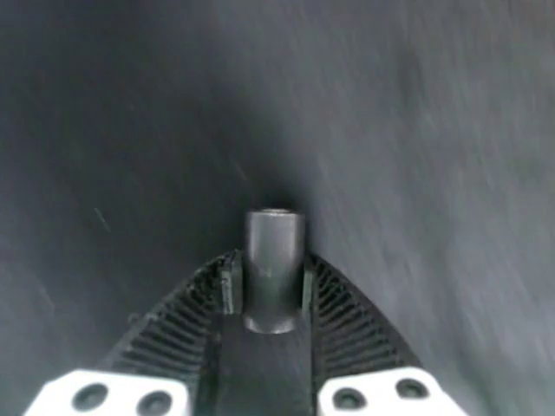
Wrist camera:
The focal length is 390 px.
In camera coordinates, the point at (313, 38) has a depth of 13.2 centimetres.
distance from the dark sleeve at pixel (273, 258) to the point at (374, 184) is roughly 4.6 centimetres
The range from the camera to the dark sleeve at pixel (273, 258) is 12.2 centimetres.
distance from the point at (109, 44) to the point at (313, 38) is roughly 7.3 centimetres
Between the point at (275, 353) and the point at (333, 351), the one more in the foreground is the point at (333, 351).
